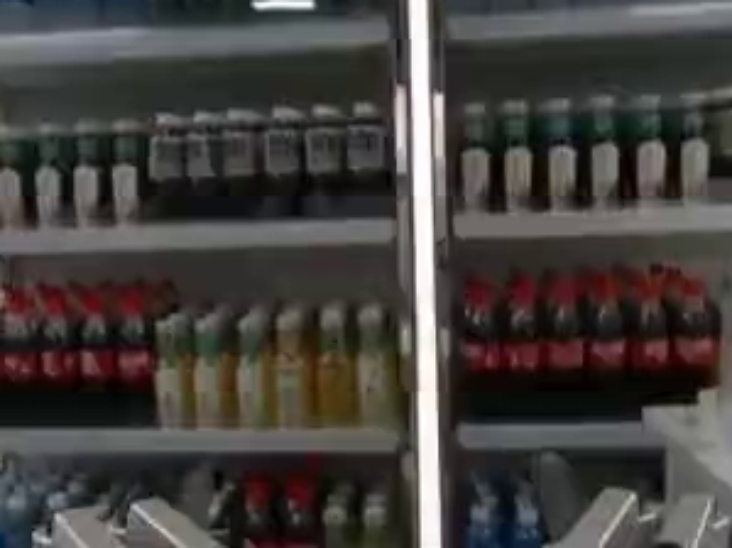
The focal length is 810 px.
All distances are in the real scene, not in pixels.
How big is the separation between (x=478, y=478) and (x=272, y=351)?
0.46 m

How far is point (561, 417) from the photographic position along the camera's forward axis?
54.10 inches

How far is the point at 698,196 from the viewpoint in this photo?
1.38 m

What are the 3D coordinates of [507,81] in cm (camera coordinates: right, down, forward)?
(27.6, -37.2, 160.2)

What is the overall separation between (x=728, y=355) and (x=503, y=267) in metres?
0.69

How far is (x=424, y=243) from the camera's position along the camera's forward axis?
1.26 metres

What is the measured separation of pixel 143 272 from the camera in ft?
5.82

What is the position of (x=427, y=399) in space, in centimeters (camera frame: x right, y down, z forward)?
(9.6, 19.9, 127.4)

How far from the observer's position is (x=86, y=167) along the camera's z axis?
145.8cm

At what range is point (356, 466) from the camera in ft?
5.20

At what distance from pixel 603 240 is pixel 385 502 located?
686 millimetres

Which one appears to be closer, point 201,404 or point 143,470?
point 201,404

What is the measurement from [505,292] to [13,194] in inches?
35.66

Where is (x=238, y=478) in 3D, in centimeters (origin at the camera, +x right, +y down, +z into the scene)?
(-24.8, 39.7, 155.8)

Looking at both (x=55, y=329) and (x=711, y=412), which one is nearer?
(x=711, y=412)

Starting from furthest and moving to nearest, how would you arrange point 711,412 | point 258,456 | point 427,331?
point 258,456 > point 427,331 > point 711,412

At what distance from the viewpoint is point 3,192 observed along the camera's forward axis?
1.47 meters

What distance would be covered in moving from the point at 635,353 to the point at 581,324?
0.10 meters

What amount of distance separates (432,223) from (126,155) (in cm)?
58.5

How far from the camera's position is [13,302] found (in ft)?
5.06

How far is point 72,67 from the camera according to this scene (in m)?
1.53

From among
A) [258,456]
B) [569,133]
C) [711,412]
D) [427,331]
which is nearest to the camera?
[711,412]

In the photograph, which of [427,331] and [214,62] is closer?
[427,331]
